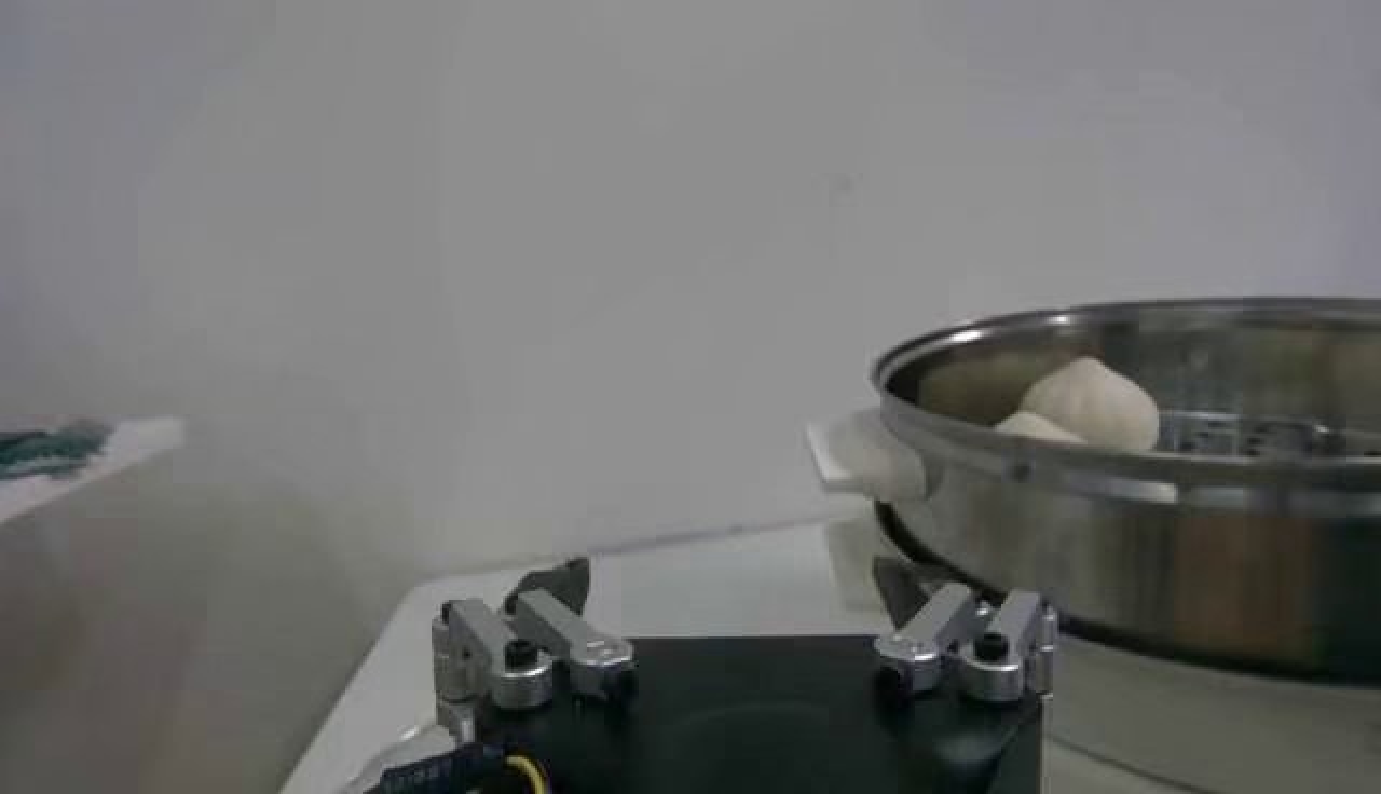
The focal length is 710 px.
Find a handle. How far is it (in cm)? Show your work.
Pixel: (870, 464)
Edge pixels: (818, 473), (910, 448)
Size in pixels = sqrt((910 - 818)**2 + (473 - 448)**2) = 95 px
True size ~ 4.2 cm
Depth = focal length * true size / size in pixels = 710 * 4.2 / 95 = 31.4 cm
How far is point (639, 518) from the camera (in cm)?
70.4
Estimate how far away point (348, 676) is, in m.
0.723
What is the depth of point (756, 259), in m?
0.648
